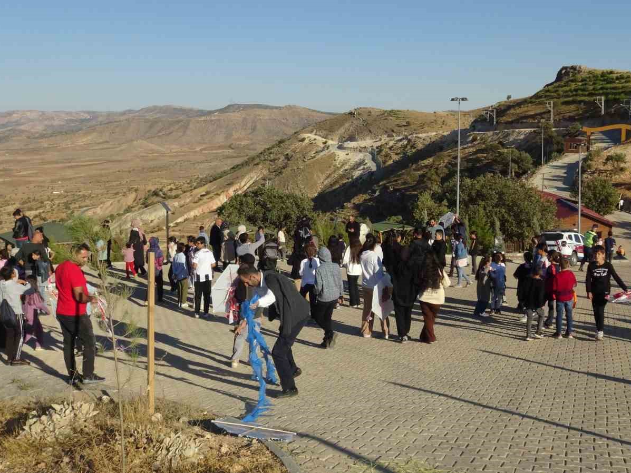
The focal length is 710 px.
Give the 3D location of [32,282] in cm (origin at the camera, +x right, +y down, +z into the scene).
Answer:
(-395, 65, 997)

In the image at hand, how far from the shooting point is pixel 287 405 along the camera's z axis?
26.1 feet

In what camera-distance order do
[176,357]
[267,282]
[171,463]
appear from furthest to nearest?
1. [176,357]
2. [267,282]
3. [171,463]

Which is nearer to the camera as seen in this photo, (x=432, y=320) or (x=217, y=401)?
(x=217, y=401)

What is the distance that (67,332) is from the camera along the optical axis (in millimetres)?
8420

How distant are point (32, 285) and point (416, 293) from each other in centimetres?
568

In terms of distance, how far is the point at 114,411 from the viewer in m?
7.36

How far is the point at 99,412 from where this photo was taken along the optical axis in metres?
7.30

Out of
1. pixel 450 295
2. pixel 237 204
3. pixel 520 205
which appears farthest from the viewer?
pixel 237 204

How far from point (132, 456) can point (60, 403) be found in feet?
5.26

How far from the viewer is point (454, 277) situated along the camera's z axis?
60.1 feet

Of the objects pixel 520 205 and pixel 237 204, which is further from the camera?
pixel 237 204

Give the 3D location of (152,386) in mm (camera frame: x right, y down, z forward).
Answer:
(-1627, 1498, 7116)

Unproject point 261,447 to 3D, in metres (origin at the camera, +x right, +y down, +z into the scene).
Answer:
(-0.49, 1.92, 6.46)

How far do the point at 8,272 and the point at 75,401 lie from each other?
2.84m

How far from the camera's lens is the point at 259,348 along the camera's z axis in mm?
10486

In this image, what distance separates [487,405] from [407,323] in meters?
3.41

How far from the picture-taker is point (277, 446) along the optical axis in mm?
6407

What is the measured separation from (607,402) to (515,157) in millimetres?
68467

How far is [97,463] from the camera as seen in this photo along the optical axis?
616cm

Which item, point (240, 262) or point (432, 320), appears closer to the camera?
point (432, 320)

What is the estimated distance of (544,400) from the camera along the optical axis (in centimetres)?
817

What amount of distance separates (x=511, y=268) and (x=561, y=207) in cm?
2864
